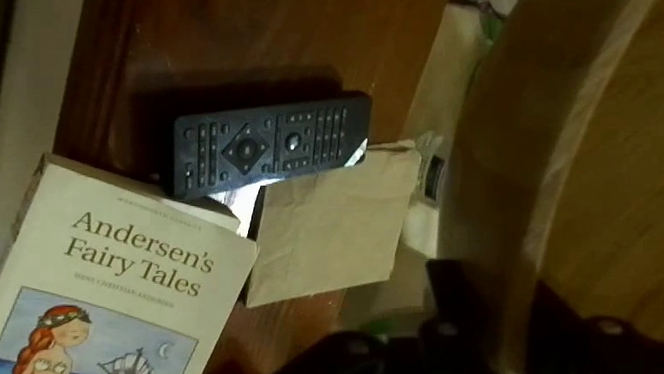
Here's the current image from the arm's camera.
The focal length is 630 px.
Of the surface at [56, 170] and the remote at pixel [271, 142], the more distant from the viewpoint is the remote at pixel [271, 142].
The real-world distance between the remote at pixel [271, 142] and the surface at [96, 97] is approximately 10.9cm.
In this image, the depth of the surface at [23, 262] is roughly 35.6cm.
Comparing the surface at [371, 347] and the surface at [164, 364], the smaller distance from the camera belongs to the surface at [371, 347].
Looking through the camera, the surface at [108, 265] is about 37.4cm away.
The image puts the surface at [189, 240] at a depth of 38.6cm.
